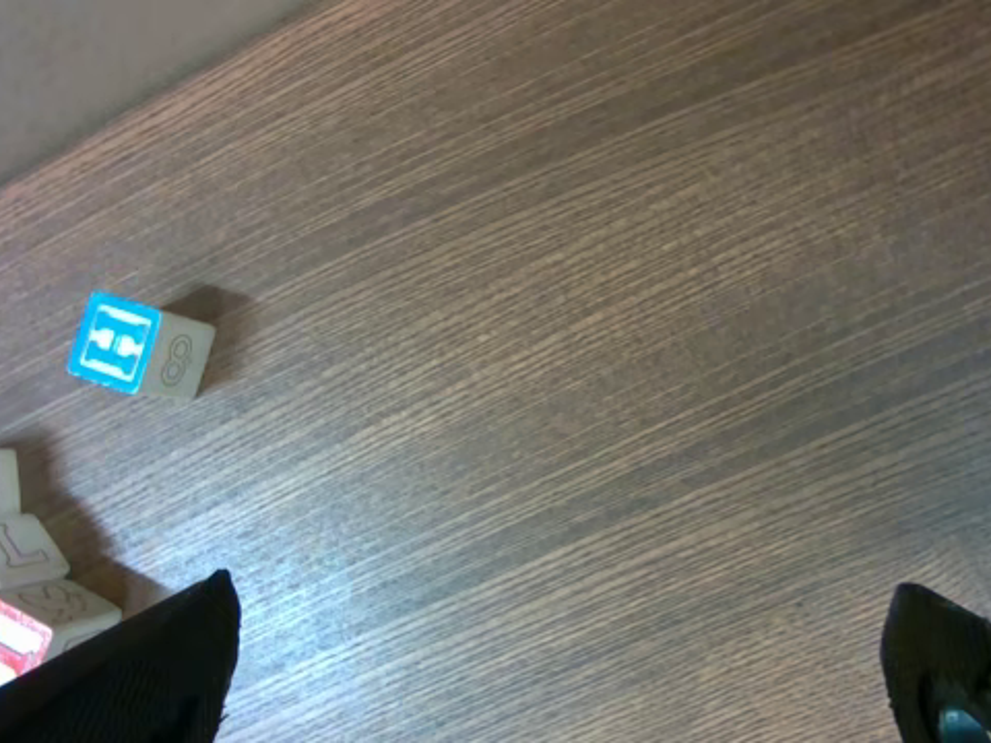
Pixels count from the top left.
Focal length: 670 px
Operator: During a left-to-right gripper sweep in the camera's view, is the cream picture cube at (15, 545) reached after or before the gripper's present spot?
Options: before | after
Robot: before
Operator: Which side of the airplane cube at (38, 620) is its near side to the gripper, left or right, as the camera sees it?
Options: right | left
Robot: right
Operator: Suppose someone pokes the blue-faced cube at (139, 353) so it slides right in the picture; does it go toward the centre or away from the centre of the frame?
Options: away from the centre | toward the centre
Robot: toward the centre
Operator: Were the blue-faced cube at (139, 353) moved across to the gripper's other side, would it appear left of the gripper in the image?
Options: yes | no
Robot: no
